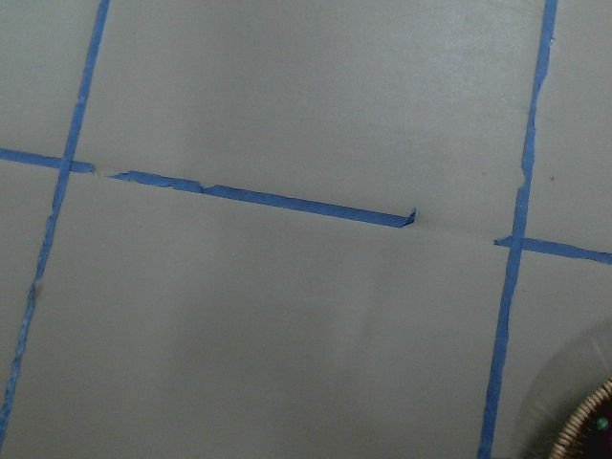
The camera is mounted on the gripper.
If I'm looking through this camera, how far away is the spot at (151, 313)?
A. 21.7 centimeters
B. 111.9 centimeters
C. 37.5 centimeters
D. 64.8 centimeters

C.

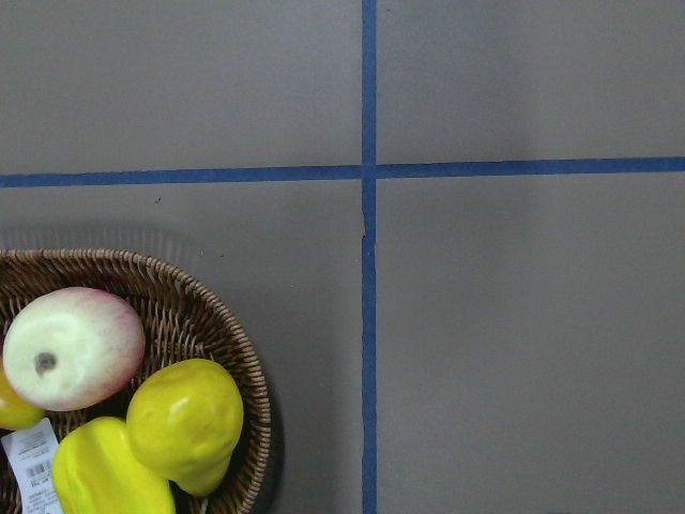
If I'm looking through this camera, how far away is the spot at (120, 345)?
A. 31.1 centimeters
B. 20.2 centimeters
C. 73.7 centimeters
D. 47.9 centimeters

A.

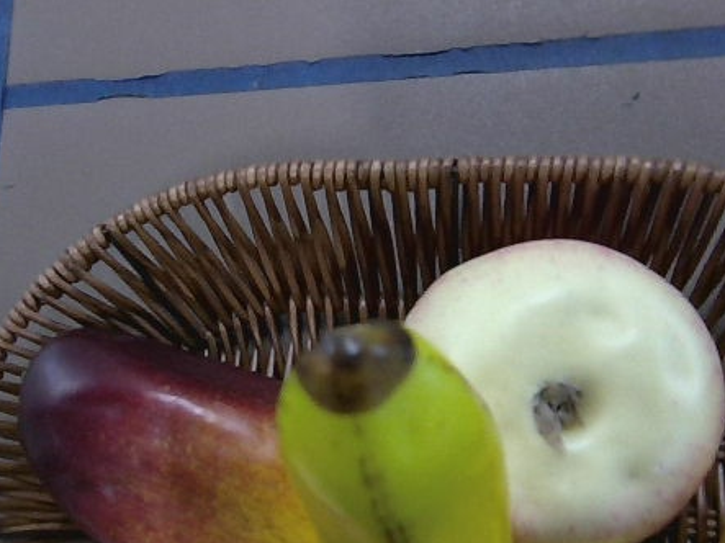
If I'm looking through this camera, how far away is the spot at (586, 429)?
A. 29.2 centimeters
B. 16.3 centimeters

B.

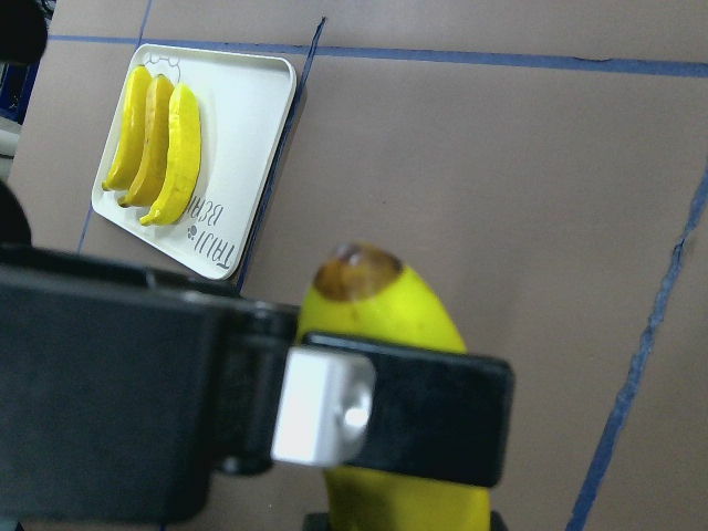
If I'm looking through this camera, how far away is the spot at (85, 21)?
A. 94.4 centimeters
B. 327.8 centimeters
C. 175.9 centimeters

A.

